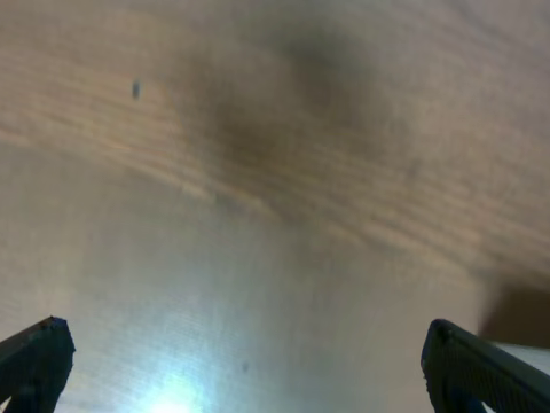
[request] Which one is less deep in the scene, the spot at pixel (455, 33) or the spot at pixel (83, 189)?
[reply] the spot at pixel (83, 189)
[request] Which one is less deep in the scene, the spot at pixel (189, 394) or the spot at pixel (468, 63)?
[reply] the spot at pixel (189, 394)
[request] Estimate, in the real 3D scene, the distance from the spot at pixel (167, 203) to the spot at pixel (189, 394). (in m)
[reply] 0.153 m
